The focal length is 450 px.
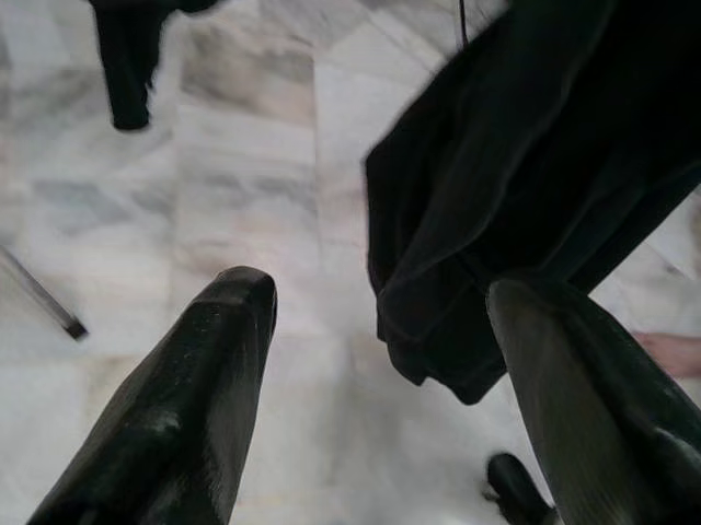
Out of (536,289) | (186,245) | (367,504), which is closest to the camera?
(536,289)

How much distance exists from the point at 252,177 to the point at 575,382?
91.1cm

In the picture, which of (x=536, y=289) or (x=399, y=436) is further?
(x=399, y=436)

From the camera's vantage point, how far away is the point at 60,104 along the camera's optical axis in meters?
0.936

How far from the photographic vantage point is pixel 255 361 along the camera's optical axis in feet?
0.254

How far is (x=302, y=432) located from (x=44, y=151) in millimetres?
755

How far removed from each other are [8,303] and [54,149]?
13.05 inches

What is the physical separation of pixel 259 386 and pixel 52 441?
0.767 m

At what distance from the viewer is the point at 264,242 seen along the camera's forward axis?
863mm

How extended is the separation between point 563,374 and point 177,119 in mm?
1037

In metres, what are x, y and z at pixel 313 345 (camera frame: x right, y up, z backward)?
(-0.073, -0.145, -0.791)

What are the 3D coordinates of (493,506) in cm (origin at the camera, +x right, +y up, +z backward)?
(22.3, -39.4, -71.4)

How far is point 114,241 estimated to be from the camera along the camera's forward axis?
2.713 feet

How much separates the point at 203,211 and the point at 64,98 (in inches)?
16.47

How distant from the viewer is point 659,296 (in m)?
0.951

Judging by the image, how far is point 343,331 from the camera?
809 mm

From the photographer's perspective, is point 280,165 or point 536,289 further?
point 280,165

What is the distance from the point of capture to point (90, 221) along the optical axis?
83.6cm

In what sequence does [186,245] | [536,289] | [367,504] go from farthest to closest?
[186,245], [367,504], [536,289]

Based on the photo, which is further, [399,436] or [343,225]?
[343,225]

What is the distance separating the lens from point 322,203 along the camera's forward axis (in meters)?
0.919

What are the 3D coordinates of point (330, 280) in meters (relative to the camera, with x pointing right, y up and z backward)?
(-0.047, -0.032, -0.849)

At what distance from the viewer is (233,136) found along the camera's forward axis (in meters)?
0.960
